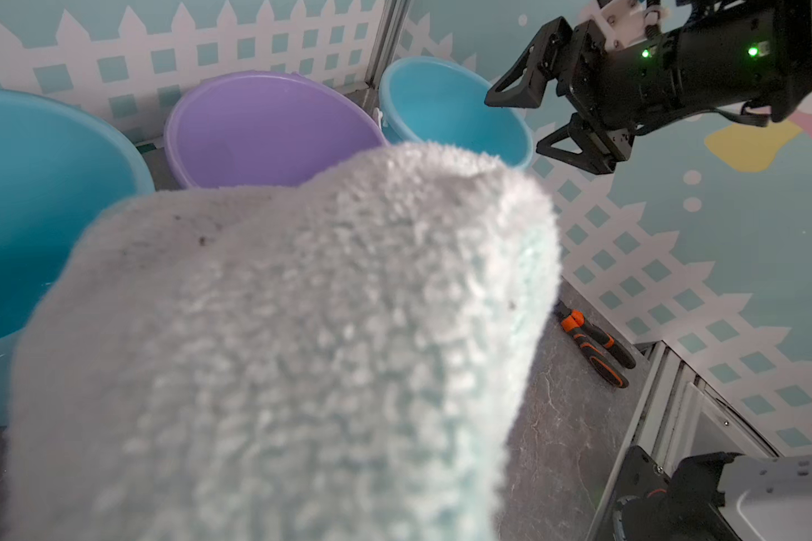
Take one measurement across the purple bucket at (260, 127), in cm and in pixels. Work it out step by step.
Physical size: about 21.4 cm
Edge pixels: (164, 131), (377, 126)
Size in the image = sqrt((377 - 164)^2 + (131 - 126)^2) = 213 px
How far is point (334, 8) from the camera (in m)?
0.643
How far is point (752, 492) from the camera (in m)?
0.315
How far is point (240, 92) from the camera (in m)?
0.400
